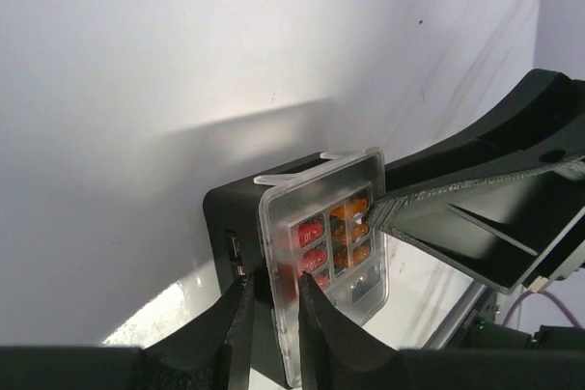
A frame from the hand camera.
Q1. In this picture, the red fuse at (x=309, y=232) is left of the gripper or right?
A1. Right.

Q2. From the tips of the fingers, how far forward along the approach axis is the red fuse at (x=309, y=232) in millimeters?
A2. 8 mm.

Q3. How far is the fuse box at (x=288, y=221) laterally from where the fingertips are in millimeters?
A3. 8 mm right.

Q4. In the approach direction, what's the distance between the fingertips and the fuse box at (x=288, y=221) in millimeters?
A4. 5 mm.

